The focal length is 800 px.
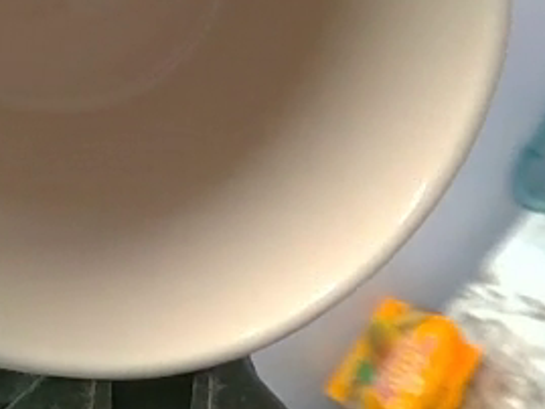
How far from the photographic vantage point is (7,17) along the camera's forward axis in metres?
0.136

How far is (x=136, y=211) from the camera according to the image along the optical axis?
127 millimetres

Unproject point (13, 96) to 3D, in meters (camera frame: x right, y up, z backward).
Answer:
(-0.046, 0.019, -0.138)

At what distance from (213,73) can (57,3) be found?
31mm

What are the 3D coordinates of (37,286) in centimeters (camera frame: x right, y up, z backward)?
(-3.3, -1.1, -10.8)

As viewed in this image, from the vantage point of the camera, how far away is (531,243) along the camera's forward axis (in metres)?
0.895

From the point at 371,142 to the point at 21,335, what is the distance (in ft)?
0.179

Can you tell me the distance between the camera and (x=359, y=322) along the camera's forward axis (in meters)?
0.933

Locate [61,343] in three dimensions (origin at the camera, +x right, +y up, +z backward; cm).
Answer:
(-2.7, -1.8, -10.0)

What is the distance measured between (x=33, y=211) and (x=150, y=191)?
0.019 metres

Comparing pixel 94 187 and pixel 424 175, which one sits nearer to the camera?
pixel 424 175

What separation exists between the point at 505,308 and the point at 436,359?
117 millimetres

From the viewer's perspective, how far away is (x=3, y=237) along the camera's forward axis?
114mm

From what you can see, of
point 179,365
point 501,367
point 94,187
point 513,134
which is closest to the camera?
point 179,365

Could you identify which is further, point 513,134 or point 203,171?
point 513,134

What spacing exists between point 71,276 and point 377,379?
2.399ft

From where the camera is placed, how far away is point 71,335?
10.1 centimetres

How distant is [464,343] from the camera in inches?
31.09

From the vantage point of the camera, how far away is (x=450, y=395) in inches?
30.16

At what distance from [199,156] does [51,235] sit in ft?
0.096

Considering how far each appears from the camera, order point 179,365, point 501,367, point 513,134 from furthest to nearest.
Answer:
1. point 513,134
2. point 501,367
3. point 179,365

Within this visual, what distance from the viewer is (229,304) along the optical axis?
0.107m

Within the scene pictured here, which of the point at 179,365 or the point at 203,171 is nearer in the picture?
the point at 179,365
